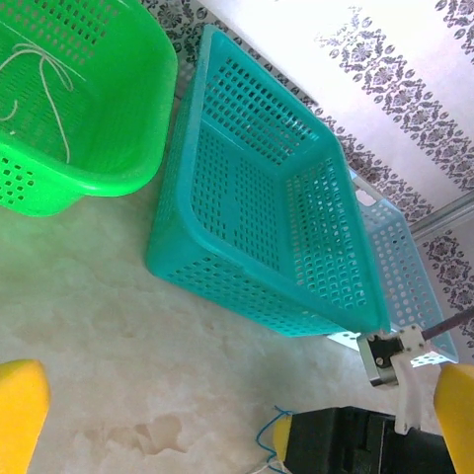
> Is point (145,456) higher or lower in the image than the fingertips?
lower
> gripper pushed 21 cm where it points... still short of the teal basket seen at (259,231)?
yes
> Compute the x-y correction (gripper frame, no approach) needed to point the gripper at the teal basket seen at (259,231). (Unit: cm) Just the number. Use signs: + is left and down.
-2.3, 13.8
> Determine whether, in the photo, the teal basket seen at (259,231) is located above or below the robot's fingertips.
above
